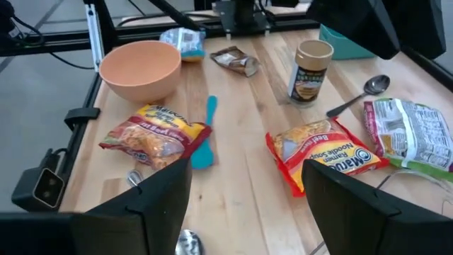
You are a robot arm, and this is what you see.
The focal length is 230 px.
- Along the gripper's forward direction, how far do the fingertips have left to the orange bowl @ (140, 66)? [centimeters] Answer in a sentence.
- Along the gripper's pointing direction, the orange bowl @ (140, 66) lies ahead of the fingertips by 39.1 centimeters.
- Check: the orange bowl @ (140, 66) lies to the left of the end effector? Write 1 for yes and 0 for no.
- 1
